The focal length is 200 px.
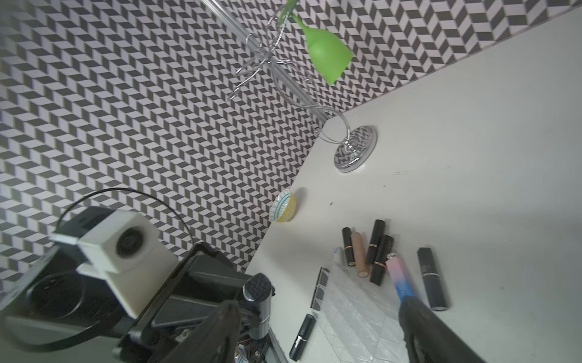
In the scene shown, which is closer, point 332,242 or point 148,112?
point 332,242

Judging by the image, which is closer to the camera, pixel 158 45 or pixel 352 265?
pixel 352 265

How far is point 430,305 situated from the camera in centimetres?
25.3

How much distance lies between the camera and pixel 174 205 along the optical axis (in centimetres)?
67.8

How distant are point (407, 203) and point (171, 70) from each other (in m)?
0.775

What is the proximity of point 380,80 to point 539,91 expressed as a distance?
1.091 feet

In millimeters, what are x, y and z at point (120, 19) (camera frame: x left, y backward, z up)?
(527, -570, 448)

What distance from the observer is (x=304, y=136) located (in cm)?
89.4

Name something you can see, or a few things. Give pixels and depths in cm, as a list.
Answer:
- loose lipsticks (374, 251): 33.5 cm
- organizer (356, 302): 32.0 cm

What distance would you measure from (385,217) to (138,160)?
2.341 ft

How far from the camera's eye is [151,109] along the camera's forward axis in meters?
0.625

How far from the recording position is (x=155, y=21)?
61.4 centimetres

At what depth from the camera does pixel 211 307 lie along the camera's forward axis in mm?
154

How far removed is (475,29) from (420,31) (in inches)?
3.79

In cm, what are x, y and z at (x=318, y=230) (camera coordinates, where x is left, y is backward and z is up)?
(-2.6, -45.2, -8.3)

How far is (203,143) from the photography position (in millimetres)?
714

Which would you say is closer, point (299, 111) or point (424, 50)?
point (424, 50)

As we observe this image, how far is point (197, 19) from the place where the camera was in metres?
0.676
